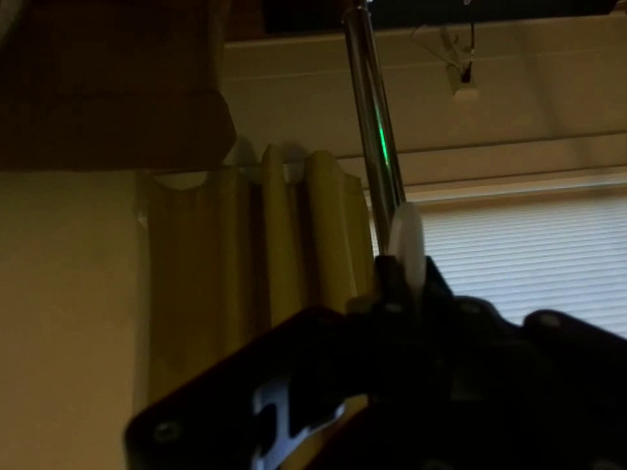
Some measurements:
> Checking: how far is the point at (89, 297) from the point at (287, 444) in feet? Answer in JSON.
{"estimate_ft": 4.3}
> From the camera, how far is the point at (176, 290) in feet? Answer in JSON.
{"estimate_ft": 4.1}
> For my depth test, please say which of the point at (279, 240) and the point at (287, 444) is the farther object. Answer in JSON.
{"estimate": "point at (279, 240)"}
> In this picture, how far from the camera is the point at (89, 297) in feet? Answer in JSON.
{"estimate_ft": 4.2}
> Estimate the distance from the camera to the point at (362, 252). Report lengths in feet. Answer in JSON.
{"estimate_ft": 4.1}
> What's the depth to the point at (548, 291) in feet? Answer in JSON.
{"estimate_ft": 4.2}
